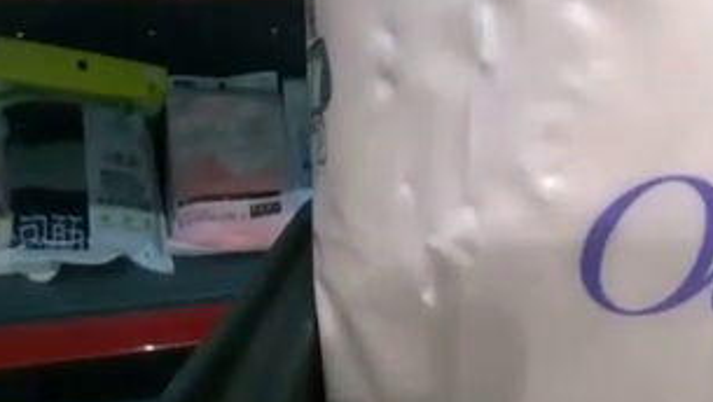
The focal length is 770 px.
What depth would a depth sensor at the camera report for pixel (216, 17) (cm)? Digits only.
83.8
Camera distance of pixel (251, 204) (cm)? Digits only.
75.5
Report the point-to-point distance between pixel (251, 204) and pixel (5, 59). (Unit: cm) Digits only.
26.3
